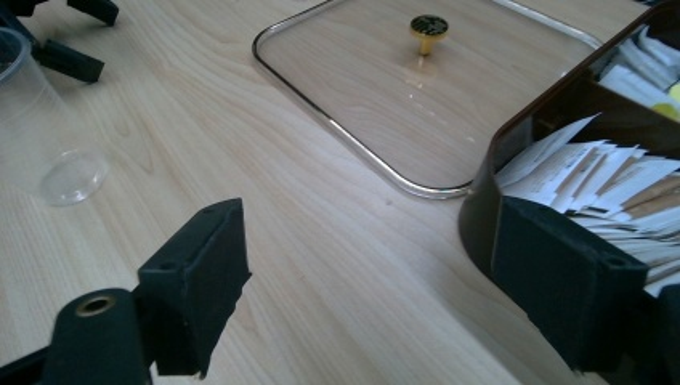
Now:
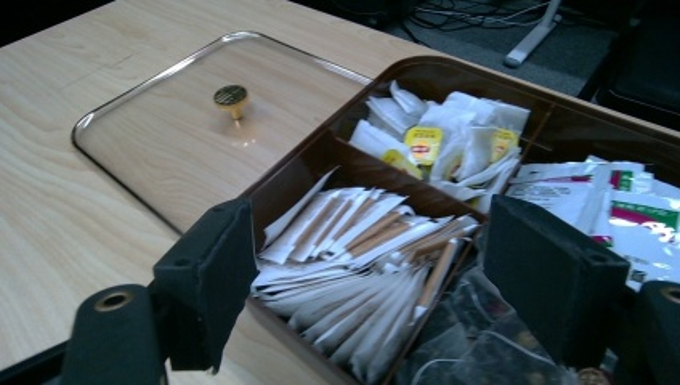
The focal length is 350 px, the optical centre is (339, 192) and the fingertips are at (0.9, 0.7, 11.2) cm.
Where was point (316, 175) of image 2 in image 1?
[556, 122]
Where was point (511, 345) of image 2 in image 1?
out of view
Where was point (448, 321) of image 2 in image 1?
out of view
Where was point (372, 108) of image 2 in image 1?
[627, 54]
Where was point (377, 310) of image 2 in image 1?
out of view
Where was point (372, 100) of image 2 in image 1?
[629, 45]
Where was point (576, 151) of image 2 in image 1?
out of view
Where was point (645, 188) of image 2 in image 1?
out of view
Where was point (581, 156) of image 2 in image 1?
out of view
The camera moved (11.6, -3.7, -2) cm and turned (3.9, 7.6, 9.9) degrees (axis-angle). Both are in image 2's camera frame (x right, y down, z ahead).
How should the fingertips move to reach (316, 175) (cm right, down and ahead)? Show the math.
Match in image 1: (556, 122)
Lens distortion: small
Without the rotation = (556, 122) rotated by (-3.9, -7.6, -9.9) degrees = (482, 121)
Disparity in x = 482 - 316 = 166 px
Pixels from centre = 482 - 339 = 143 px
Depth = (focal length * move right - pixels from centre * move ahead) / disparity = (350 * 11.6 - 143 * (-2)) / 166 = (4060 - (-286)) / 166 = 4346 / 166 = 26.2 cm
Right of the camera = (x - centre x) * depth / focal length = (316 - 339) * 26.2 / 350 = -1.7 cm
Down from the camera = (y - centre y) * depth / focal length = (175 - 192) * 26.2 / 350 = -1.3 cm
From the fingertips = (right, down, depth) - fingertips = (-1.7, -1.3, 26.2) - (0.9, 0.7, 11.2) = (-2.6, -2.0, 15.0) cm
Between the fingers? no
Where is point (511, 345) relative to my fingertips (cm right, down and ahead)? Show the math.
Match in image 1: out of view, so can't triangulate
Depth ~ 16.7 cm
Right of the camera = (x - centre x) * depth / focal length = (511 - 339) * 16.7 / 350 = 8.2 cm
Down from the camera = (y - centre y) * depth / focal length = (345 - 192) * 16.7 / 350 = 7.3 cm
From the fingertips = (right, down, depth) - fingertips = (8.2, 7.3, 16.7) - (0.9, 0.7, 11.2) = (7.3, 6.6, 5.5) cm
Between the fingers? no
